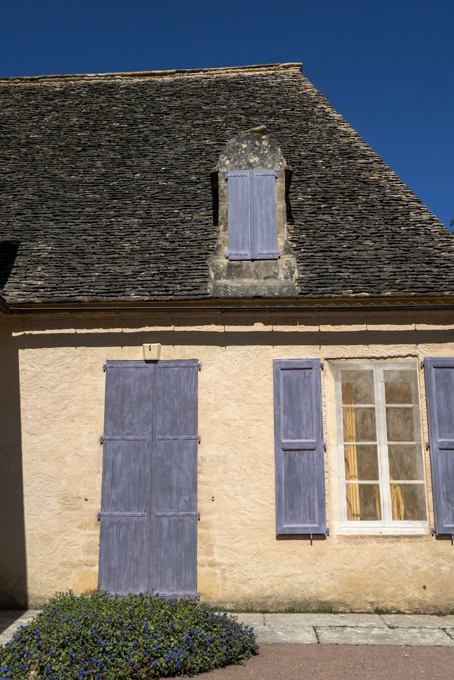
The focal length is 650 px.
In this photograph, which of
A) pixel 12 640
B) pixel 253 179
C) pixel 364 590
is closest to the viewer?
pixel 12 640

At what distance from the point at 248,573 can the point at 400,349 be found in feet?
9.49

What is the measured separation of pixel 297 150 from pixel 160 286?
3470 mm

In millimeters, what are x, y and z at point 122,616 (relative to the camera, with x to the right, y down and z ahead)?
(-818, 2156, 5139)

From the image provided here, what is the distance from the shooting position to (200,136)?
9.85m

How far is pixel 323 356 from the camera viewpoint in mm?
7178

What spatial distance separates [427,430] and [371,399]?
2.19 feet

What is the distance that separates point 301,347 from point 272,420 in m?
0.87

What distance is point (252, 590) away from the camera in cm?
675

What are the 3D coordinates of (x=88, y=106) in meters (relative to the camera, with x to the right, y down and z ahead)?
(-2.39, -4.02, 10.96)

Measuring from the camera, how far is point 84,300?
7163 mm

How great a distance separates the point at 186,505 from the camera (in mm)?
6900

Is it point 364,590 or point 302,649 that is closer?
point 302,649

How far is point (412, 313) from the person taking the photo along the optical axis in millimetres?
7199

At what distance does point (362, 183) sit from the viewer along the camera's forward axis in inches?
344

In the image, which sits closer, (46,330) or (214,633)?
(214,633)

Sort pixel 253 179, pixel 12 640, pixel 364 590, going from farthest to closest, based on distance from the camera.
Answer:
1. pixel 253 179
2. pixel 364 590
3. pixel 12 640

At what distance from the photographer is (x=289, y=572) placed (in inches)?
266

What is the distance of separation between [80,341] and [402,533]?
402 cm

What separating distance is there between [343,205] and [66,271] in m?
3.64

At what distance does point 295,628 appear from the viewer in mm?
6090

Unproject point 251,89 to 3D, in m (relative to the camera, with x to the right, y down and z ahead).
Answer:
(0.41, -4.32, 10.95)
